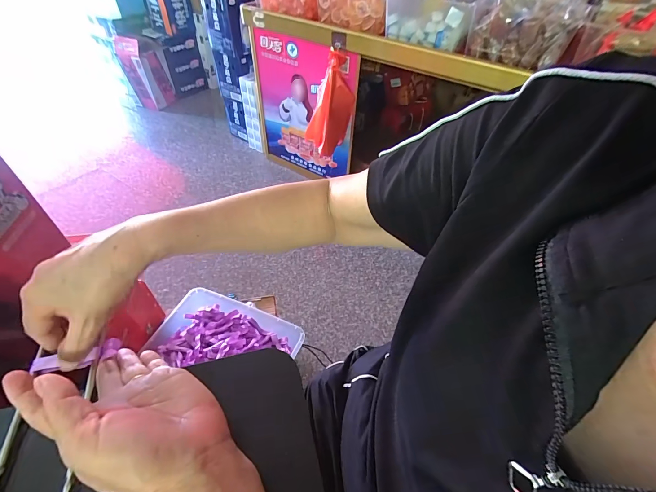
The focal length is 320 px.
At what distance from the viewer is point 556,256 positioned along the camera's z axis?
0.159 metres

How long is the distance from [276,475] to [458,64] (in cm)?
124.5

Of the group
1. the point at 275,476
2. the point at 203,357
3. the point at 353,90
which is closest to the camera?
the point at 275,476

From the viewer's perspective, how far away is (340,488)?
37.2 cm

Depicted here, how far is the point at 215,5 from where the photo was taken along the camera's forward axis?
5.085 feet

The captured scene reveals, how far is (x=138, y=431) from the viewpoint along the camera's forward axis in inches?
7.17

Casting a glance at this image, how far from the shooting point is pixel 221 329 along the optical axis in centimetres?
72.2

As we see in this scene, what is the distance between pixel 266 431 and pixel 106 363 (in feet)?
0.484

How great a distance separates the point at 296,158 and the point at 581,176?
1722mm

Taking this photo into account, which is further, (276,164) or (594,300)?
(276,164)

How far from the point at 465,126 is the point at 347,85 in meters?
1.238

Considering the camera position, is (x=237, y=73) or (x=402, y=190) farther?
(x=237, y=73)

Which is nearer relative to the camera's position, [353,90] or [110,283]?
[110,283]

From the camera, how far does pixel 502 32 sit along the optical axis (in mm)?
1021

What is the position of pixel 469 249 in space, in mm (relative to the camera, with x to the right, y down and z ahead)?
(98, 2, 219)

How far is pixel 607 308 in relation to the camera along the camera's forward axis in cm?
13.7

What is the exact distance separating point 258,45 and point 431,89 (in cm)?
122.6

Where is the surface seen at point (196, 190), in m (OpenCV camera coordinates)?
(-0.702, -0.298, 1.688)

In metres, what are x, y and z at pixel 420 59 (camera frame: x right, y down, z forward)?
(0.335, -0.675, 1.149)

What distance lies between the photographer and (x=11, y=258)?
375 millimetres

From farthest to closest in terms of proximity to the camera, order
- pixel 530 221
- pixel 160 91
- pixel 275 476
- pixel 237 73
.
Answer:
pixel 160 91, pixel 237 73, pixel 275 476, pixel 530 221

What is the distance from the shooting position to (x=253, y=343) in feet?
2.242

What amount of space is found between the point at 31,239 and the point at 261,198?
32.7 centimetres
